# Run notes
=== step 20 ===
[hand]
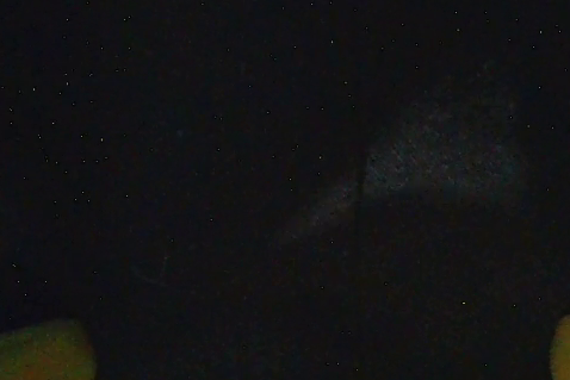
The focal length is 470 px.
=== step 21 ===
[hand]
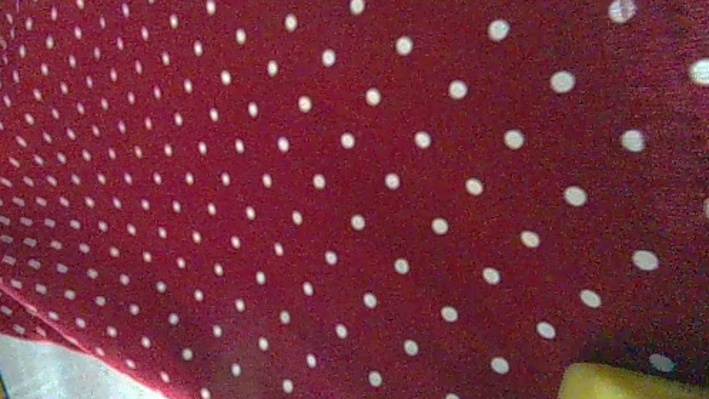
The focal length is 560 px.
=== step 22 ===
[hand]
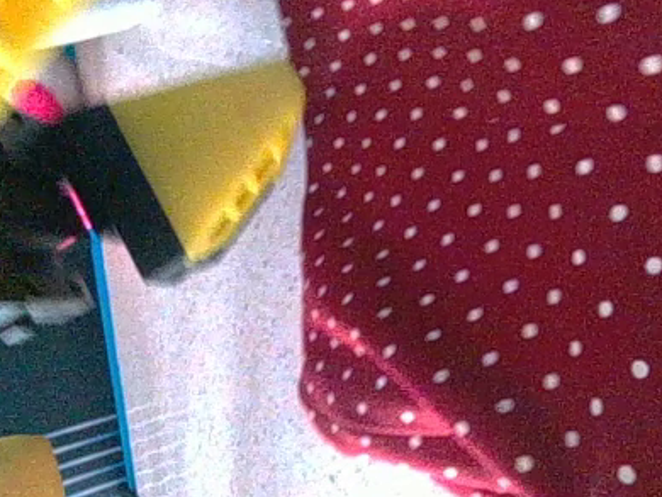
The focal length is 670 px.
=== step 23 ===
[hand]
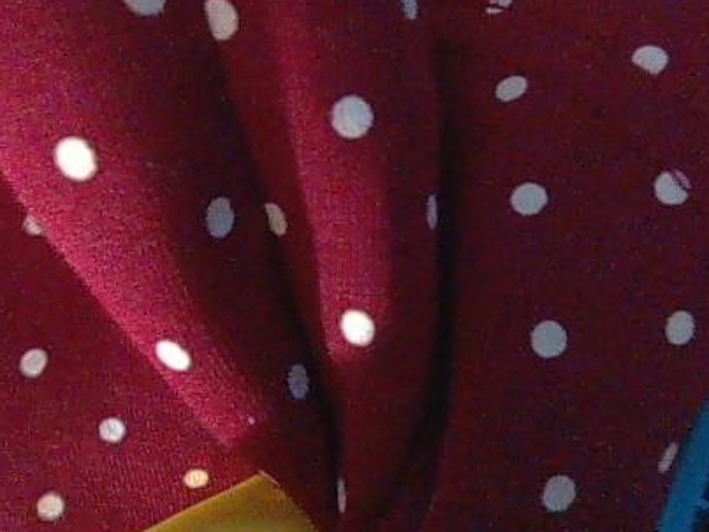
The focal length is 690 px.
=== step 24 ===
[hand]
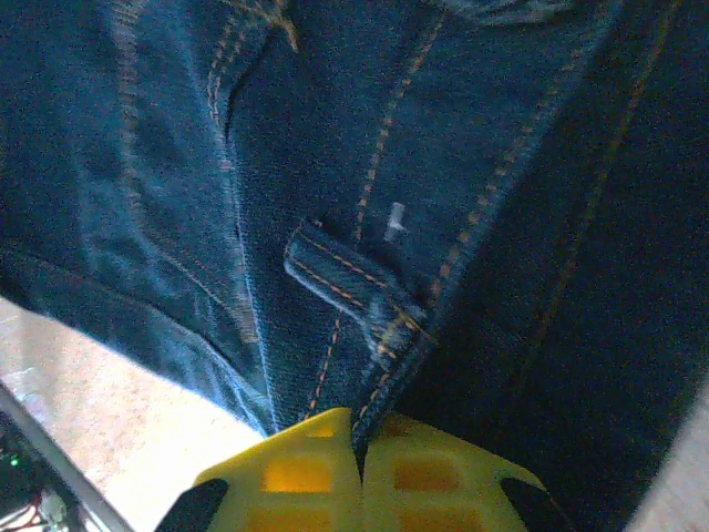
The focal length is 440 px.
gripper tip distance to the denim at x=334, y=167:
3 in
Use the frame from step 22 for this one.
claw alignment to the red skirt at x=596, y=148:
2 in right, 1 in up
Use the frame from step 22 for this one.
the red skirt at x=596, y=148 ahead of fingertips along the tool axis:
3 in
